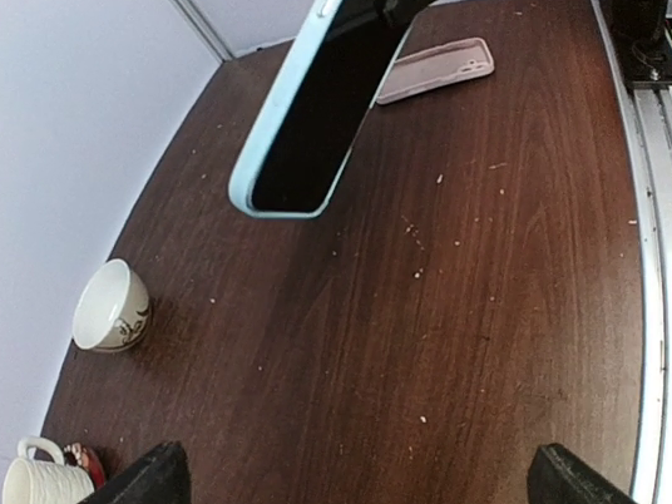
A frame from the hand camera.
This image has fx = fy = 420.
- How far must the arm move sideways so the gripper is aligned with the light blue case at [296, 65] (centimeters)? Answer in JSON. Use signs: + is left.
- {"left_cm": 2.7}
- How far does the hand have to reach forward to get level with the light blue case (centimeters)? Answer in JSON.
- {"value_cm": 11.8}
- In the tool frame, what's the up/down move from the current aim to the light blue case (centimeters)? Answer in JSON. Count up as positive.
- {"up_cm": 9.1}
